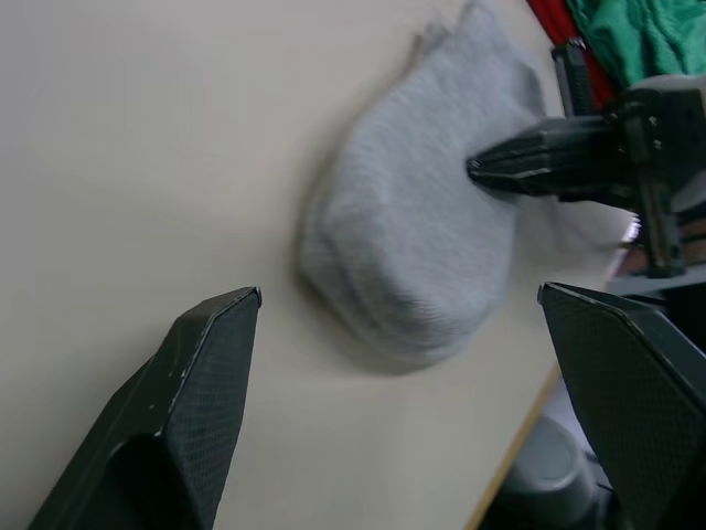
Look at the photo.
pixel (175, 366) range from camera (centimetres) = 6.4
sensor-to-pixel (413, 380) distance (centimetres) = 13.7
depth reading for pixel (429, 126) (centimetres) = 15.9
